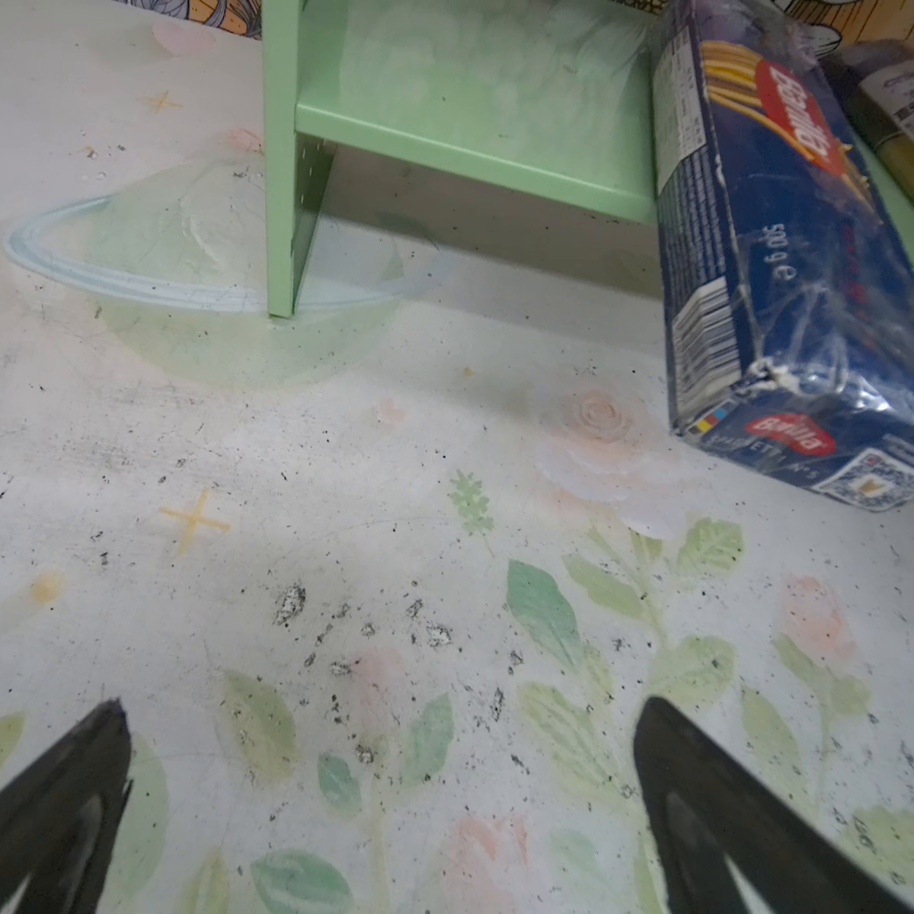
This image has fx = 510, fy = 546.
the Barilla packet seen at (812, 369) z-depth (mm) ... 133
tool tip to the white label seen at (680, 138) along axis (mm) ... 177
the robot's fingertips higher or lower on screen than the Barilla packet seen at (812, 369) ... lower
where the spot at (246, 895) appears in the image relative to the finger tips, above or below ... below
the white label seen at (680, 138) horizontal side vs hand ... right
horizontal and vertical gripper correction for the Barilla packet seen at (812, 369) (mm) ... right 110, up 44
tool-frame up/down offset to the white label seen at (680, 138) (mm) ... up 98
